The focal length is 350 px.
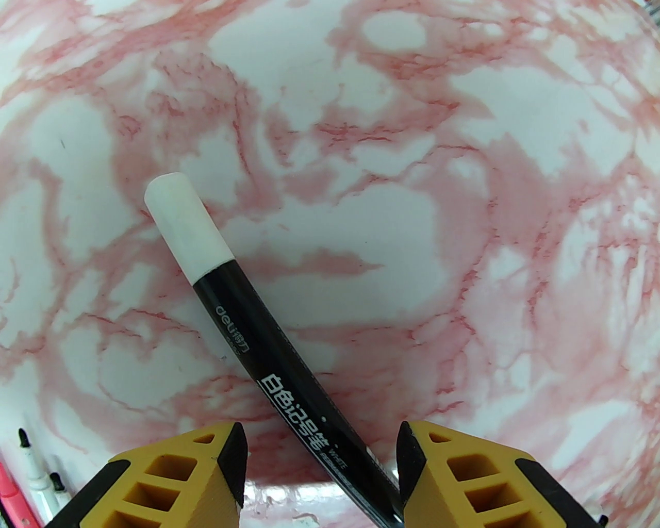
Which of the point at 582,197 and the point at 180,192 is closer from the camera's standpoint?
the point at 180,192

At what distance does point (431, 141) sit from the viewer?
0.369ft

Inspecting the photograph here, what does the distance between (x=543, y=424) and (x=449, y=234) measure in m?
0.091

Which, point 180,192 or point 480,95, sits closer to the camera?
point 180,192

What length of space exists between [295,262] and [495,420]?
0.308 ft

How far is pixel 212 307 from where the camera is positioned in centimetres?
8.9

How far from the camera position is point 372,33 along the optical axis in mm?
114

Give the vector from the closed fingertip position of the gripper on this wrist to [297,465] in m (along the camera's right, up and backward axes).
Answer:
(-0.002, -0.020, -0.009)

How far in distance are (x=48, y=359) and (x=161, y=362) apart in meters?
0.052

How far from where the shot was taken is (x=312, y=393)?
0.295 feet

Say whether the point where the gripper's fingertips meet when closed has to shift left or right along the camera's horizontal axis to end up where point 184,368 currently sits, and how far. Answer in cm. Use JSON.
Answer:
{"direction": "left", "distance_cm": 3.7}

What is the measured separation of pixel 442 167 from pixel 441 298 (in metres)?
0.045

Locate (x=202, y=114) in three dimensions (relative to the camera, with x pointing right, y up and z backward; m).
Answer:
(-0.040, 0.052, -0.106)

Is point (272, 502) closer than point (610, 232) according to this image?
Yes

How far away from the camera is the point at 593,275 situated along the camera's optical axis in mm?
116

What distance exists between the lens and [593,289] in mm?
116

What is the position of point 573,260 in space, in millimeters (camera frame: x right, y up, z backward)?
(105, 2, -115)

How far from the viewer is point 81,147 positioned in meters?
0.101

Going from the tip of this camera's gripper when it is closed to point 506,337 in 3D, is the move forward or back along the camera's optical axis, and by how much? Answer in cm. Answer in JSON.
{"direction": "forward", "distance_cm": 1.8}

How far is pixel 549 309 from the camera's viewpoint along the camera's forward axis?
0.113 metres

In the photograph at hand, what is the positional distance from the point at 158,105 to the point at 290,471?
135 millimetres

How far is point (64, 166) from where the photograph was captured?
0.328ft

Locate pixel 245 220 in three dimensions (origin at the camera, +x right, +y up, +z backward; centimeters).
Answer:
(-2.3, 1.4, -10.5)

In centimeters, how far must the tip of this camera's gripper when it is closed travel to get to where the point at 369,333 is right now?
3.5

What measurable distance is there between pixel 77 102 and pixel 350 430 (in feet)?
0.517
